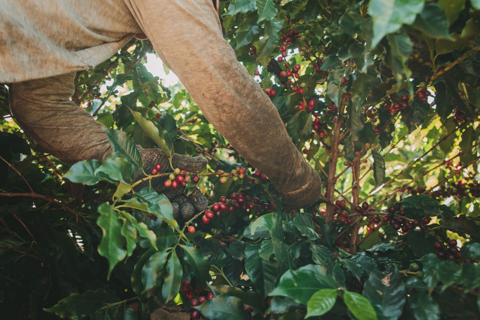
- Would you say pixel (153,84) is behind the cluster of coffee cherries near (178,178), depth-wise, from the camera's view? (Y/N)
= Y.
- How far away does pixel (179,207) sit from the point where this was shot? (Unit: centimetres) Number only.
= 88.3
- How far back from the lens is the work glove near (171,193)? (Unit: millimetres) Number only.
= 877
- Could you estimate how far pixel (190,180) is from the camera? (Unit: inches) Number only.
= 33.8
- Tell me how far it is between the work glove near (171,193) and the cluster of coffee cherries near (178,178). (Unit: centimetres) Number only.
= 5.8
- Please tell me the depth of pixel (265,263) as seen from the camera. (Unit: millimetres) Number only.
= 751
